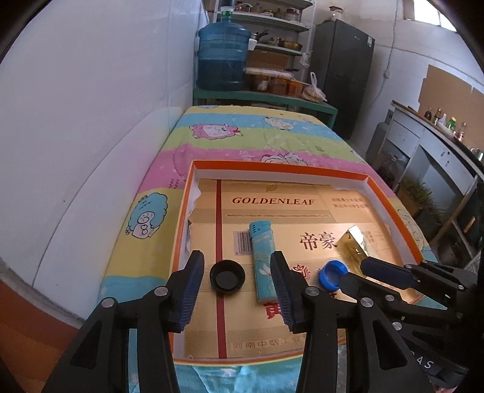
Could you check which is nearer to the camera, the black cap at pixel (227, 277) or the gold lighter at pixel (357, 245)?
Going with the black cap.
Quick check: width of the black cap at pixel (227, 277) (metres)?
About 0.031 m, judging by the image.
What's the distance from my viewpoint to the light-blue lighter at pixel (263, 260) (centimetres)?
Depth: 16.3 cm.
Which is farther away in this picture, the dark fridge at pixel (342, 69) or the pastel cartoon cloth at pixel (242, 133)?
The dark fridge lies farther out.
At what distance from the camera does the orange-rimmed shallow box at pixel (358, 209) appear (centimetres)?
It's 24.7 cm away.
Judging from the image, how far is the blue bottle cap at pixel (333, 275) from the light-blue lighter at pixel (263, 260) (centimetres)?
I'd say 7.6 cm.
